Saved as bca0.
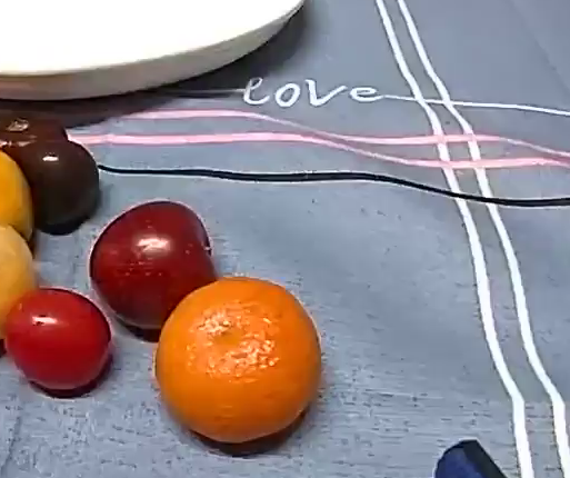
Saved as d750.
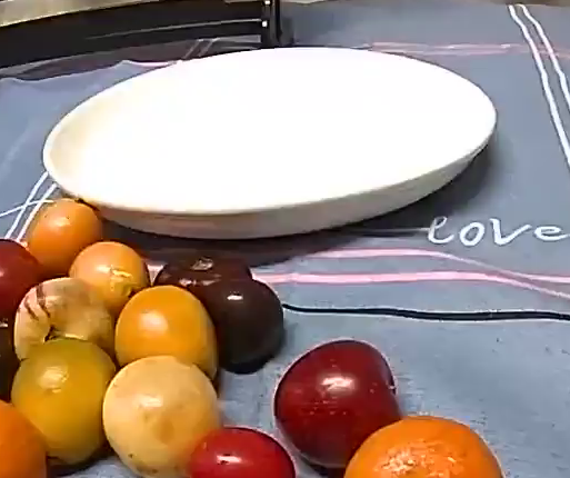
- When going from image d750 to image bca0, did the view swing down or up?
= down
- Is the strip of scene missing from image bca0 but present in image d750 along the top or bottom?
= top
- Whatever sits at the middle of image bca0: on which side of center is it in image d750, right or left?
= right
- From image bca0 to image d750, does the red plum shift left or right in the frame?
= right
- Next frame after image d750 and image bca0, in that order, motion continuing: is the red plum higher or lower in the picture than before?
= higher
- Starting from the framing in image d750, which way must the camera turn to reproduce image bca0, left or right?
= right
